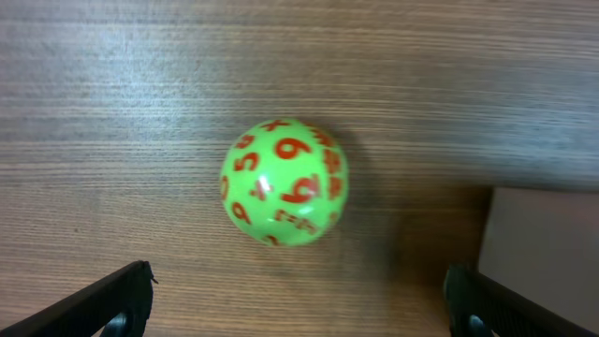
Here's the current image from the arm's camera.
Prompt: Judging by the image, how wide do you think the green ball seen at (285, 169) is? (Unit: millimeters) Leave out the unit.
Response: 60

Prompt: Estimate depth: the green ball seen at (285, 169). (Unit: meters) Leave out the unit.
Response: 0.130

